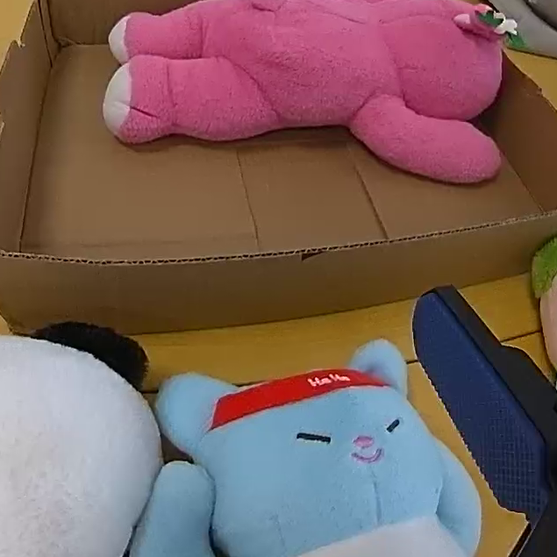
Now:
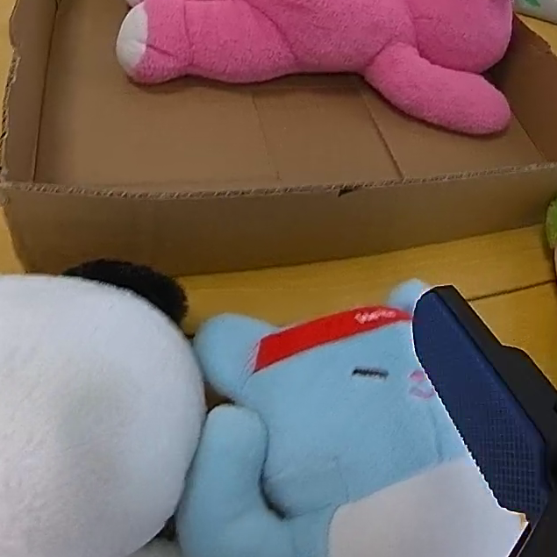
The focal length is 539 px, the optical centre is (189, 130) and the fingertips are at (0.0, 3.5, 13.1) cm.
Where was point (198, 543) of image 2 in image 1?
out of view
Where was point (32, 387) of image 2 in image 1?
out of view
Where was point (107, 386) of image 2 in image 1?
[54, 442]
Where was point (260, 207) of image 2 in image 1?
[225, 271]
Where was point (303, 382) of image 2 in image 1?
[253, 442]
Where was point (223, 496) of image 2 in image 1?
[170, 546]
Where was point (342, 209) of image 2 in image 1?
[307, 271]
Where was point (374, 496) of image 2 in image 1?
[312, 554]
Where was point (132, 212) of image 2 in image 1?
[97, 277]
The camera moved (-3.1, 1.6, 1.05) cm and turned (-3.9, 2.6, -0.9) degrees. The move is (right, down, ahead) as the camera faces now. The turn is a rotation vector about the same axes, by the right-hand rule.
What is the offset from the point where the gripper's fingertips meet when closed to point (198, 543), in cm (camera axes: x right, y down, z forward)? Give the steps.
Match in image 1: out of view, so can't triangulate
Depth ~ 15.8 cm
Right of the camera ~ 0.3 cm
Down from the camera ~ 15.4 cm
From the fingertips = (right, down, depth) - fingertips = (0.3, 15.4, 15.8) - (0.0, 3.5, 13.1) = (0.3, 11.9, 2.7) cm
Between the fingers? no
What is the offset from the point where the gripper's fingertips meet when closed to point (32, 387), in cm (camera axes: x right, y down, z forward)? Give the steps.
Match in image 1: out of view, so can't triangulate
Depth ~ 15.1 cm
Right of the camera ~ -4.9 cm
Down from the camera ~ 8.1 cm
From the fingertips = (right, down, depth) - fingertips = (-4.9, 8.1, 15.1) - (0.0, 3.5, 13.1) = (-4.9, 4.6, 2.0) cm
Between the fingers? no
